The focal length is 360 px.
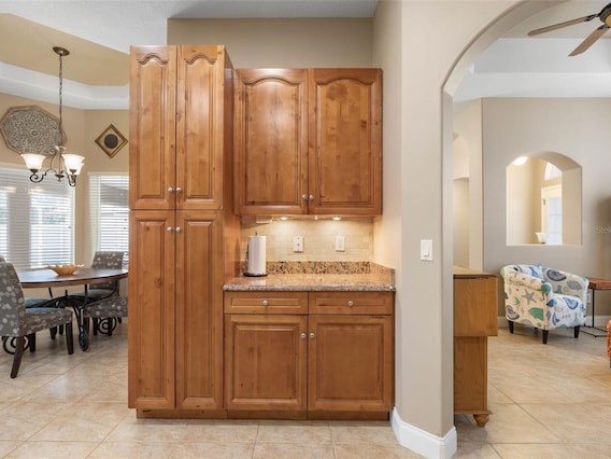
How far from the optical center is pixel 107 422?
2.41 metres

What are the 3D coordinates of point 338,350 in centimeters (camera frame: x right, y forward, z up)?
(22, 241, -80)

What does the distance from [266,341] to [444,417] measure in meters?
1.16

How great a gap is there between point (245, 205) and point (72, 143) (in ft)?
13.4

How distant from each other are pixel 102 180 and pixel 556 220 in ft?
27.8

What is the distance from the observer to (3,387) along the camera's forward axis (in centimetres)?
292

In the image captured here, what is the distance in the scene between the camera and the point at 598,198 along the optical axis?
527cm

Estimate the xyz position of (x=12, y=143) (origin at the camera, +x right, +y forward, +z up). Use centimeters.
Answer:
(-393, 466, 115)

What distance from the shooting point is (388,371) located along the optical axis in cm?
240

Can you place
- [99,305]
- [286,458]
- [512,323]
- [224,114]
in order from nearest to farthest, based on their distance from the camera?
1. [286,458]
2. [224,114]
3. [99,305]
4. [512,323]

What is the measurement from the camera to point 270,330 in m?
2.41

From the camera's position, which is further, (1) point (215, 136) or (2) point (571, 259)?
(2) point (571, 259)

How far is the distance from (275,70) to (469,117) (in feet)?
12.5

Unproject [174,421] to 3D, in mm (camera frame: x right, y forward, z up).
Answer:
(-902, 2446, -1323)

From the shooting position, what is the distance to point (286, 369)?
2407mm

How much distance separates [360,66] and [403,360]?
231cm

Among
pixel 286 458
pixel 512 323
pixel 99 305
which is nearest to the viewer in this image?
pixel 286 458

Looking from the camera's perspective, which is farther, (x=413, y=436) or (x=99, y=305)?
(x=99, y=305)

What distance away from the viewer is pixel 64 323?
12.0ft

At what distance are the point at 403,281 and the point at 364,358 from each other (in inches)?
23.2

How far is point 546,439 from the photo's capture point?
7.82 ft

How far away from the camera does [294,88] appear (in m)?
2.71

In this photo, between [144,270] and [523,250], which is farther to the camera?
[523,250]
